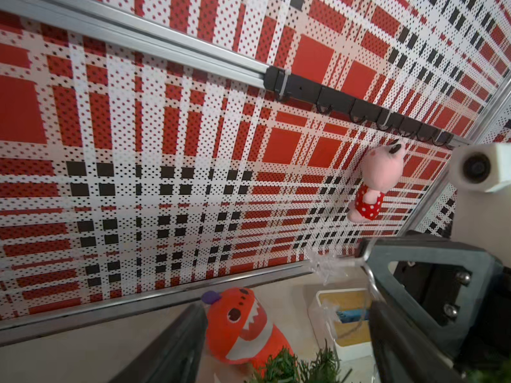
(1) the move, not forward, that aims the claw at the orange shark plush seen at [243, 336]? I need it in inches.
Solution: left by 2.9, down by 11.2
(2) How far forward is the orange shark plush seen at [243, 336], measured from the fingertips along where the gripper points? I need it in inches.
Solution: 6.3
